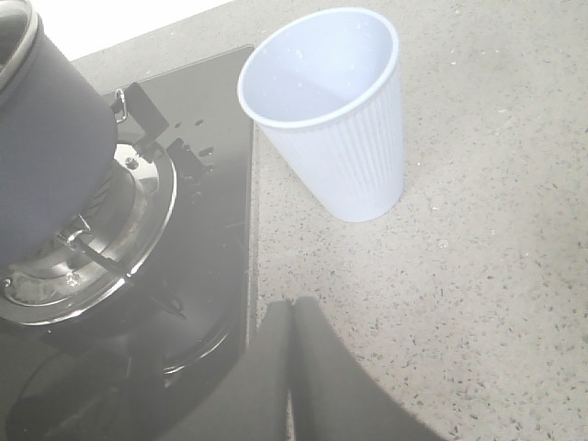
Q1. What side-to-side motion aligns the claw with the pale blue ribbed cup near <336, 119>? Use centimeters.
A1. 1.9 centimetres right

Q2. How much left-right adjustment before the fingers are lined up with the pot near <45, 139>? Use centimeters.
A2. 13.8 centimetres left

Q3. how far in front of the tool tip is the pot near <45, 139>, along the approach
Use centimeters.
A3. 15.4 centimetres

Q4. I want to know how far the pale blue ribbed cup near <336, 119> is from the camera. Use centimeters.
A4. 20.4 centimetres

